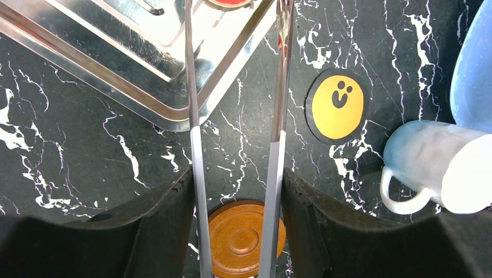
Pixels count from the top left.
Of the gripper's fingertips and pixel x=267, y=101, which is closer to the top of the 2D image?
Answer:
Pixel x=267, y=101.
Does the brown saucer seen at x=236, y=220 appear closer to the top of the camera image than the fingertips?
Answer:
No.
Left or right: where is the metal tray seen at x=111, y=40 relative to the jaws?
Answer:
left
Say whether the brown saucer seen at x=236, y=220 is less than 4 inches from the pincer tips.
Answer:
No.
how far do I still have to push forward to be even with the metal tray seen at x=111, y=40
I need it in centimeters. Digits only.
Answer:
13.3
